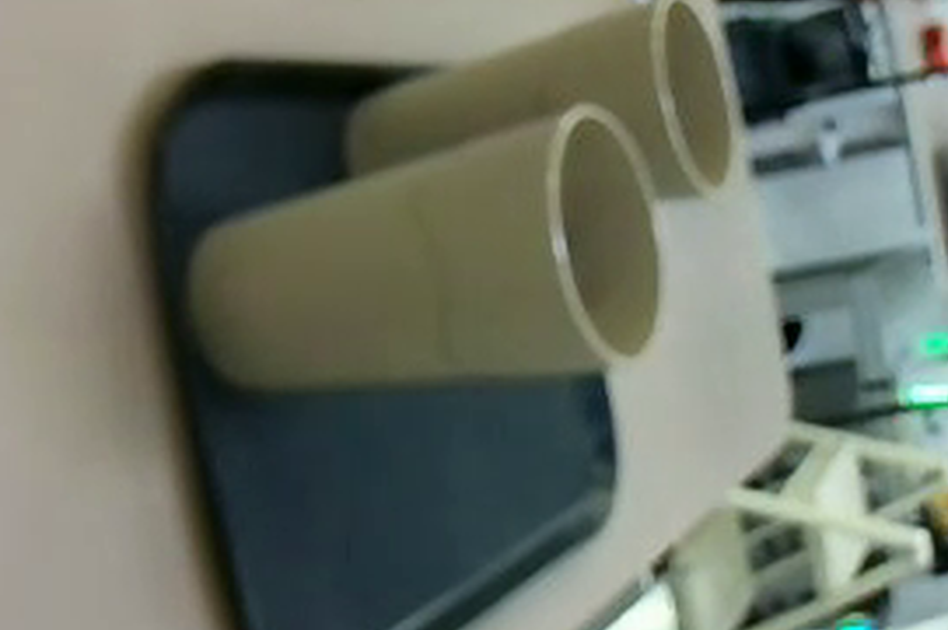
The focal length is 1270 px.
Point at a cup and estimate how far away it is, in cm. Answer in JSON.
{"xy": [491, 260], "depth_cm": 38.9}
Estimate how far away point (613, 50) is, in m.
0.506
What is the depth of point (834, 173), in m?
2.810
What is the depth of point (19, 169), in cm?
39.4
